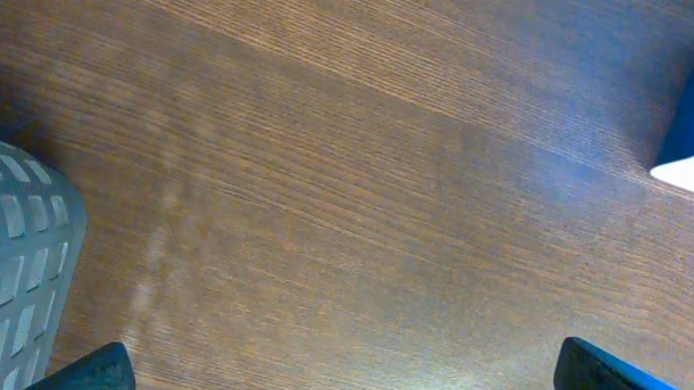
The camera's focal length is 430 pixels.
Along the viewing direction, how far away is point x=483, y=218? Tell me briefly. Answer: Somewhere near 318 mm.
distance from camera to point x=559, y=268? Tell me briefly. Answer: Somewhere near 323 mm.
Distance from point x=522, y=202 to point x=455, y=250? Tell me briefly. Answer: Somewhere around 61 mm.
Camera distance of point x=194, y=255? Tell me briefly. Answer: Roughly 304 mm.
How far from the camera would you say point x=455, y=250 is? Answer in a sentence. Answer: I'd estimate 318 mm.
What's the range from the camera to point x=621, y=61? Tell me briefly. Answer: About 321 mm.
